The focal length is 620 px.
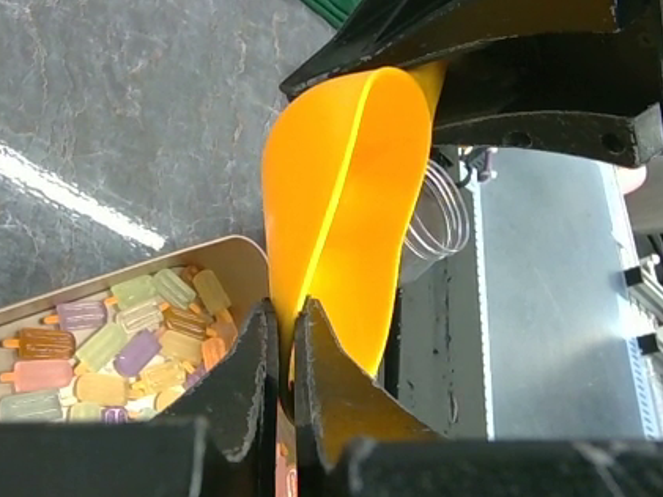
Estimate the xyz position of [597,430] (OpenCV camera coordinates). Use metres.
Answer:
(0.297, 0.203, 0.708)

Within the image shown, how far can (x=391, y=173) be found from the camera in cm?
21.2

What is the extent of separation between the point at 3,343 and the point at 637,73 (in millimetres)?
281

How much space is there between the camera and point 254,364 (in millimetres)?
103

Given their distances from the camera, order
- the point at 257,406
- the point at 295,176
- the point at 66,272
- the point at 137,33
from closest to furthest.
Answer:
the point at 257,406 < the point at 295,176 < the point at 66,272 < the point at 137,33

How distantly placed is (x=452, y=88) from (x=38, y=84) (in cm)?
25.0

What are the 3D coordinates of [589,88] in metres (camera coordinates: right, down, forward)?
(0.085, -0.053, 0.207)

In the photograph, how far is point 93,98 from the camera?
375mm

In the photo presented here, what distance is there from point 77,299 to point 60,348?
2.8 cm

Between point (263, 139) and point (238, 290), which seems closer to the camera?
point (238, 290)

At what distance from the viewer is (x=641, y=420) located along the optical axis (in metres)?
0.808

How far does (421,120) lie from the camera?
0.667 ft

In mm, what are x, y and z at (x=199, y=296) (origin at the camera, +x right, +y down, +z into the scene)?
(-80, 29, 371)

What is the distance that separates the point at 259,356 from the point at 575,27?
0.137 meters

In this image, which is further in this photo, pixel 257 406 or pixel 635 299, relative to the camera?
pixel 635 299

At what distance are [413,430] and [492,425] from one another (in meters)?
0.512

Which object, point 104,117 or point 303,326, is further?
point 104,117

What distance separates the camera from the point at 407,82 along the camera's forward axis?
19.2 centimetres

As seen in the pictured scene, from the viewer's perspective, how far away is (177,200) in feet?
1.297

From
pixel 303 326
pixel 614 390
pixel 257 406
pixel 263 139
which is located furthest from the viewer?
pixel 614 390

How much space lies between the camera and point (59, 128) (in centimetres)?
35.0

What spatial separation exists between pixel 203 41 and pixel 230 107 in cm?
5.8

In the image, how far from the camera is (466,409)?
1.753ft
